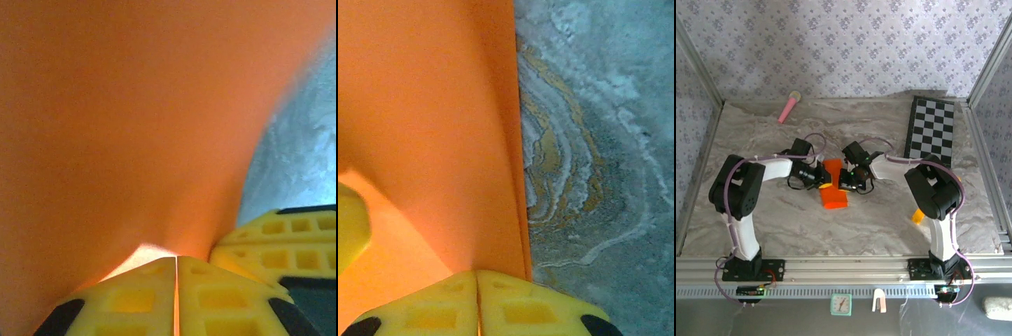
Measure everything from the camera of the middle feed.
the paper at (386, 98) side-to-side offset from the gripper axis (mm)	27 to the left
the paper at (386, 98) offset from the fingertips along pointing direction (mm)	14
